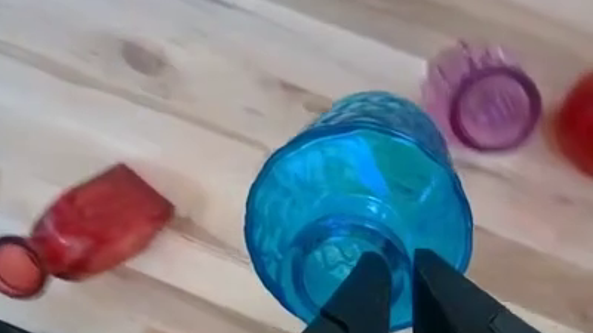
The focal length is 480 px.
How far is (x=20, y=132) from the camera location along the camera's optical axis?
1.253 ft

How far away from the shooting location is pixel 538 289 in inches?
12.18

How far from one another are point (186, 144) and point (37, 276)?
12.6 cm

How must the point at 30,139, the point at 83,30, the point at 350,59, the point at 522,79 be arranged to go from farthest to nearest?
the point at 30,139 → the point at 83,30 → the point at 350,59 → the point at 522,79

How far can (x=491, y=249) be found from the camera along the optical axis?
1.024ft

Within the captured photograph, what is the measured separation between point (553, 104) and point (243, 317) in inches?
10.51

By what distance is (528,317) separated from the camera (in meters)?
0.316

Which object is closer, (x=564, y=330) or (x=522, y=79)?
(x=522, y=79)

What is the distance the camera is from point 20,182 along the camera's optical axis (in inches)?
15.43

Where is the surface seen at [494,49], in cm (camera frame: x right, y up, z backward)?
(12.2, 7.2, -28.6)

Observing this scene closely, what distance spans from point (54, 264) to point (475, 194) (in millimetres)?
258

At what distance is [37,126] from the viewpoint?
37.7 cm

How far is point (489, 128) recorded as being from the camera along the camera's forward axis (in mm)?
290

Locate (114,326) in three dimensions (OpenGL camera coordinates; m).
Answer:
(-0.145, -0.130, -0.400)

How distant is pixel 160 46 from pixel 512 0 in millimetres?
228

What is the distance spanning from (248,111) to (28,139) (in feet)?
0.566

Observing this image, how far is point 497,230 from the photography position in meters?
0.308

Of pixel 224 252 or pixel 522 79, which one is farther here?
pixel 224 252

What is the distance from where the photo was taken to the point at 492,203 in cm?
30.5

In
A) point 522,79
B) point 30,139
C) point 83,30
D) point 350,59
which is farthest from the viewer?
point 30,139

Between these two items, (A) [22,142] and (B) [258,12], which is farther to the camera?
(A) [22,142]

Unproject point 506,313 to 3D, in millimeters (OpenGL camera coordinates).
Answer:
(32, -23, -70)

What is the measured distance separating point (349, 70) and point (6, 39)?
0.245 meters
